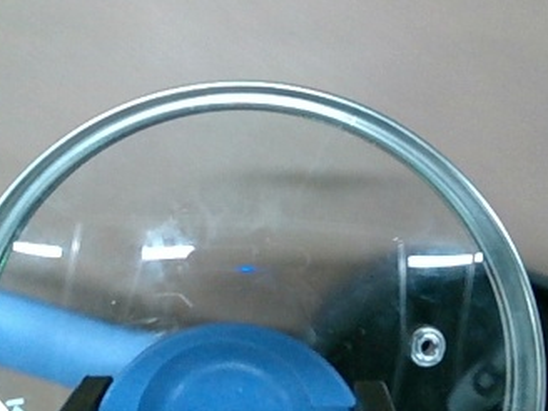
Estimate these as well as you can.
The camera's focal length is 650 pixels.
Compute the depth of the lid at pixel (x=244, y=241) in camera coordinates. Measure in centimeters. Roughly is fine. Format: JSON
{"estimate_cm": 33}
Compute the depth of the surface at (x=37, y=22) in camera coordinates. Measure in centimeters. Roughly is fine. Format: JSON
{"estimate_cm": 34}
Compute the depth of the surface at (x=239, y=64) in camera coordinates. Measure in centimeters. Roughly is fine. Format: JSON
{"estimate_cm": 34}
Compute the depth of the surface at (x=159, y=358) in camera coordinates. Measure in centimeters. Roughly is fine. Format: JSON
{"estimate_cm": 14}
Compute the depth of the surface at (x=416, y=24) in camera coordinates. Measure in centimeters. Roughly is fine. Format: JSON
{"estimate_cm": 33}
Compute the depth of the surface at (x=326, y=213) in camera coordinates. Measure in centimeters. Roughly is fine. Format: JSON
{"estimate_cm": 33}
